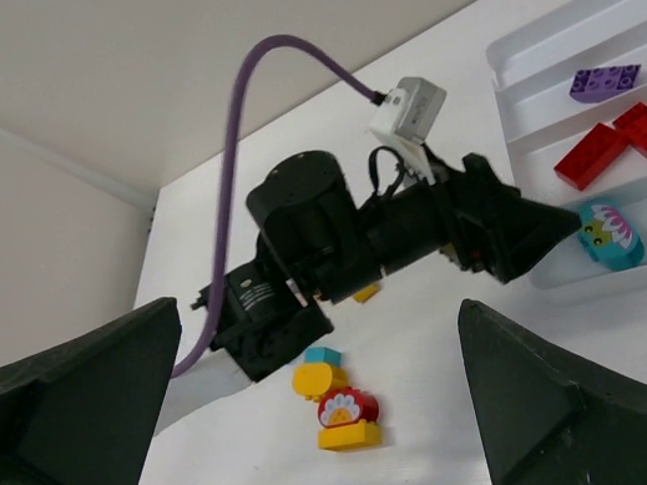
Left or right of the claw is the small red brick at <603, 144>? -> right
What forward distance along the approach axis separates the fingertips from the small red brick at <603, 144> (millimeters)? -> around 307 mm
